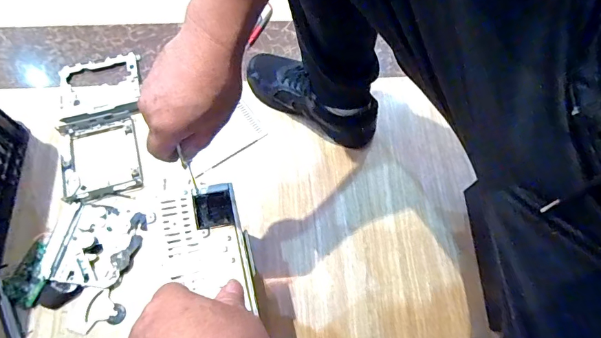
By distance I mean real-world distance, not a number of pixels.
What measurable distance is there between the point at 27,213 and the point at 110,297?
21.0 centimetres

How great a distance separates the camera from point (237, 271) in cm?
44.1

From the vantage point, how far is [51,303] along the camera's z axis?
0.600 metres

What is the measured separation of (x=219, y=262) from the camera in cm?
44.4

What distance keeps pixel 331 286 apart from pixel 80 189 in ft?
1.480

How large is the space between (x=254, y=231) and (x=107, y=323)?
0.256 metres

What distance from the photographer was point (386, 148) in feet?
2.370

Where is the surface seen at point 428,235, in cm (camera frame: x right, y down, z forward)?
(21.3, 11.2, 66.1)

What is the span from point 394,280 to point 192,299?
48.7 centimetres

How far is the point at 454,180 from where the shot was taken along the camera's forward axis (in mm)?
697

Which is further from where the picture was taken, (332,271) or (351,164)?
(351,164)

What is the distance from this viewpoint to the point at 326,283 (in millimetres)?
623

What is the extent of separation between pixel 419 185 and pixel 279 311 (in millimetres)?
321

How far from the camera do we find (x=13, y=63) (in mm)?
775

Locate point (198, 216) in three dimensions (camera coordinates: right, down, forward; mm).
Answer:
(-119, 55, 462)

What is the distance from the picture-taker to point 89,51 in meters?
0.786

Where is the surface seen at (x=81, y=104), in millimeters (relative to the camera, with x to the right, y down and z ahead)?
(-395, -117, 712)

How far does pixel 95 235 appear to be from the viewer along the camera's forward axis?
0.630 meters

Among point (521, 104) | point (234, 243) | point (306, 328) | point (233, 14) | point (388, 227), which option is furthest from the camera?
point (388, 227)

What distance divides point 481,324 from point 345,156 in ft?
1.123

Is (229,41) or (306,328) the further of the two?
(306,328)

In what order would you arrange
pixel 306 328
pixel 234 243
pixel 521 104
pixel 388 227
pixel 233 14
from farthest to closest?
pixel 388 227, pixel 306 328, pixel 234 243, pixel 521 104, pixel 233 14

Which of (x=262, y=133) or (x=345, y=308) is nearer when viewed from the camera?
(x=345, y=308)
